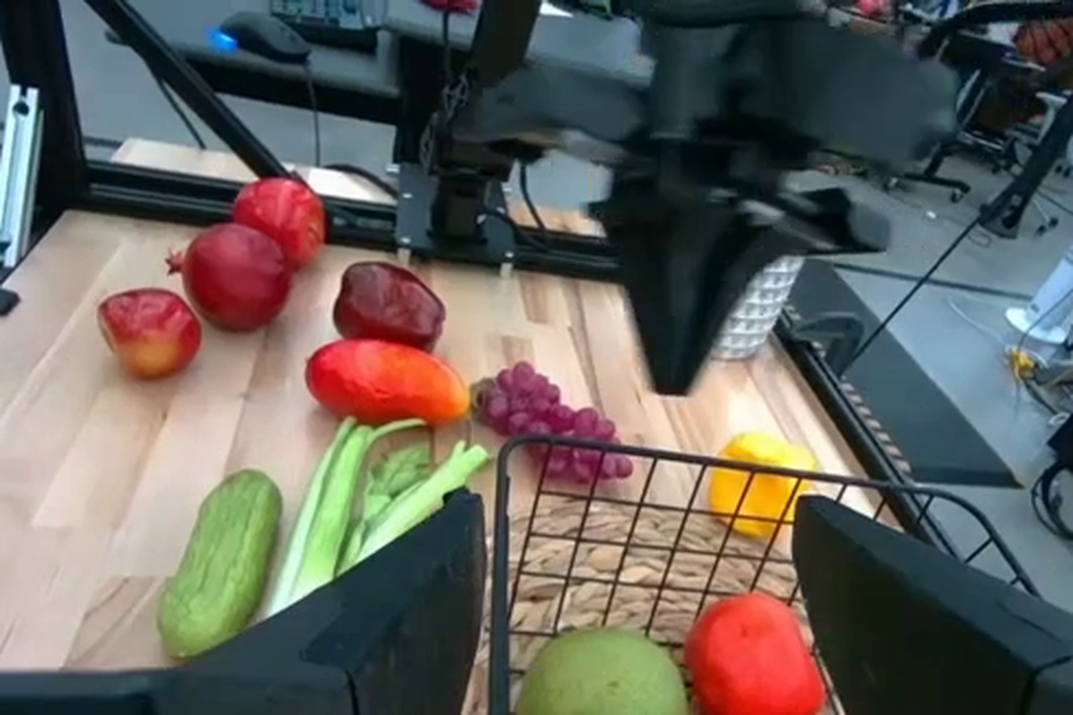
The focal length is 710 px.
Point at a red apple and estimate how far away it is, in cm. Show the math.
Position in the image: (152, 327)
Edges: (132, 290), (173, 372)
Size in pixels = √((173 − 132)² + (372 − 290)²) = 92 px
True size ≈ 6.3 cm
Distance from the camera = focal length × true size / size in pixels = 710 × 6.3 / 92 = 48.6 cm
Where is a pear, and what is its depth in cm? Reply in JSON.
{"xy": [600, 709], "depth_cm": 31.0}
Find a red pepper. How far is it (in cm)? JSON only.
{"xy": [760, 691], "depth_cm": 35.8}
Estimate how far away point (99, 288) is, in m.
0.575
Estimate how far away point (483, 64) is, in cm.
60.5
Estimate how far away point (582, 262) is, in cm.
79.9
